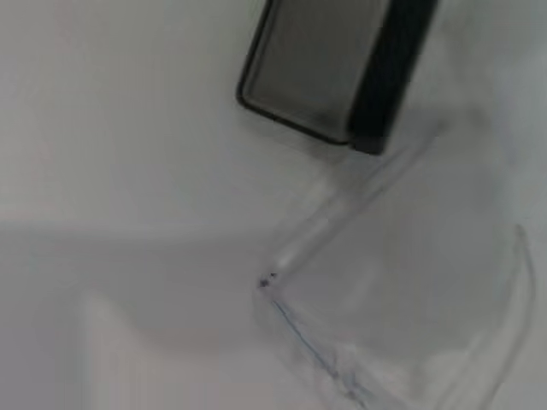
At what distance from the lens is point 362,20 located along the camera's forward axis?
0.303m

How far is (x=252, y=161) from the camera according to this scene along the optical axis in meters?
0.299

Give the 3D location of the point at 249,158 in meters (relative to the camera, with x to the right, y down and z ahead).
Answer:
(-0.017, -0.028, 0.298)

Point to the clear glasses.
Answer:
(402, 283)

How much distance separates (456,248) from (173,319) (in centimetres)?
18.1

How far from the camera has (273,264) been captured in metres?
0.305

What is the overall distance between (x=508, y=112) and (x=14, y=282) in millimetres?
309

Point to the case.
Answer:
[333,69]

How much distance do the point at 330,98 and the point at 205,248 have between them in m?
0.113

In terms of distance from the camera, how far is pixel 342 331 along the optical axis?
31.6 centimetres

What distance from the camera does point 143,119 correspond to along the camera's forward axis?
0.923ft

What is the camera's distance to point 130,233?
28.4 centimetres

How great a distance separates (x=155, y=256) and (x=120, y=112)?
3.17 inches

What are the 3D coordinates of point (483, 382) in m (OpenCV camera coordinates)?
(0.133, 0.115, 0.342)

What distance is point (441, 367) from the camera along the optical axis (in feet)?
1.096

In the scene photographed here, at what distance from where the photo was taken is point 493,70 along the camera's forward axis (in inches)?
13.25
